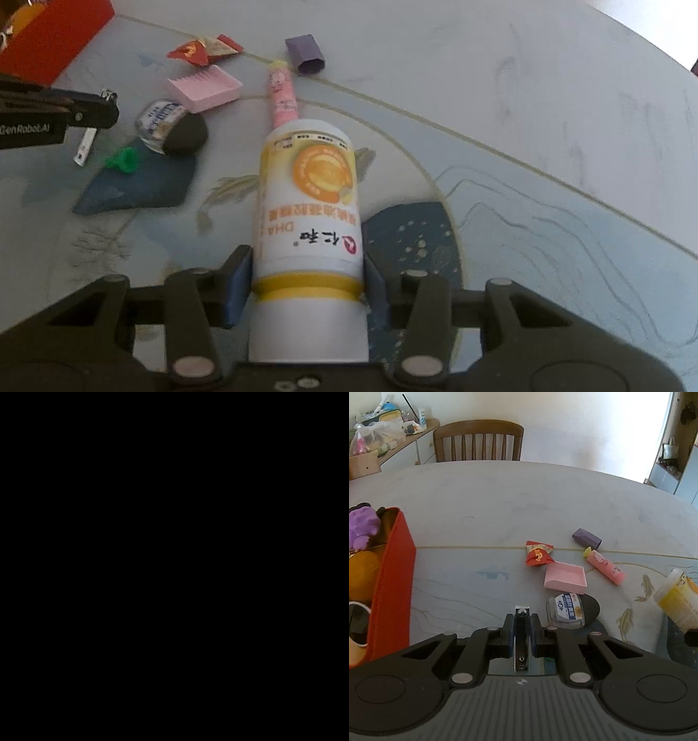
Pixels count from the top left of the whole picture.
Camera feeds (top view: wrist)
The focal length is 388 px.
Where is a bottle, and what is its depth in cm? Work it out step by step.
Pixel: (310, 195)
Opposite edges: (257, 213), (359, 213)
Size in the image = 359 - 257 = 102 px
Physical size ≈ 3.7 cm
Distance from the camera = focal length · physical size / size in the image = 388 · 3.7 / 102 = 14.1 cm
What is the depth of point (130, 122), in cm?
26.3
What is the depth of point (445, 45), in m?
0.294
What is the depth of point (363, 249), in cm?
13.3
